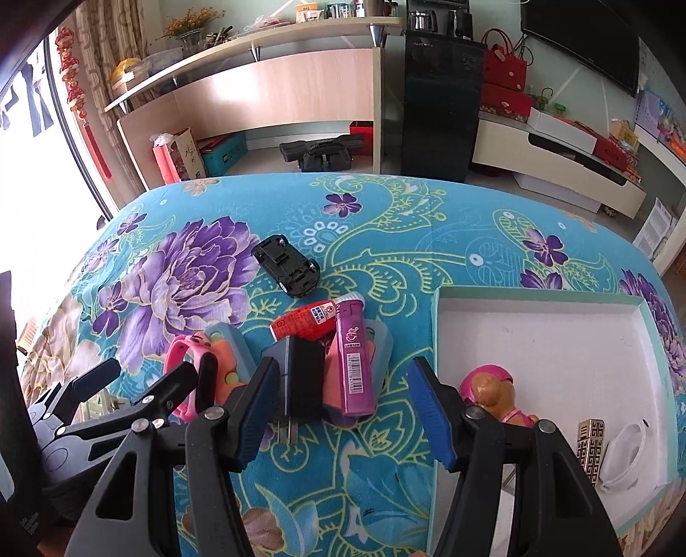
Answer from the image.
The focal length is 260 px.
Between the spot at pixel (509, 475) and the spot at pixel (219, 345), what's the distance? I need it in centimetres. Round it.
The distance of the spot at pixel (509, 475) from the spot at pixel (219, 345) is about 23 centimetres.
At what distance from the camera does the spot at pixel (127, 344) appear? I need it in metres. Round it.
The camera sees the spot at pixel (127, 344) at a depth of 0.20 metres.
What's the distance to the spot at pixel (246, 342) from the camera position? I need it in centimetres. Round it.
Along the camera's viewing axis, the spot at pixel (246, 342) is 20 centimetres out.
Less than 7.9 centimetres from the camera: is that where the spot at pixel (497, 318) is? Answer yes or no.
no
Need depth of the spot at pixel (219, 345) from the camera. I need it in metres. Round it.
The spot at pixel (219, 345) has a depth from the camera of 0.18 metres.
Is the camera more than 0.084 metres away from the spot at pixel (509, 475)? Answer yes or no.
yes
